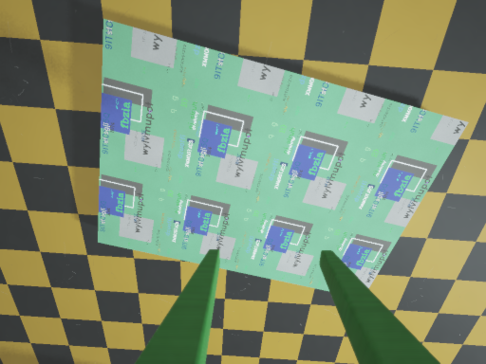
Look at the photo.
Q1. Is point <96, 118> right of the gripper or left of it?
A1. left

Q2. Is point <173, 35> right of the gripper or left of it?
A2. left

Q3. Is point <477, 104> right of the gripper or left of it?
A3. right

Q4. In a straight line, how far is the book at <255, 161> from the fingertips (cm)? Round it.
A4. 8

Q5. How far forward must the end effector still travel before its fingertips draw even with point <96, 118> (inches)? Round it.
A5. 4

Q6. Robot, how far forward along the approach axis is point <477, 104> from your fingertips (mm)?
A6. 94

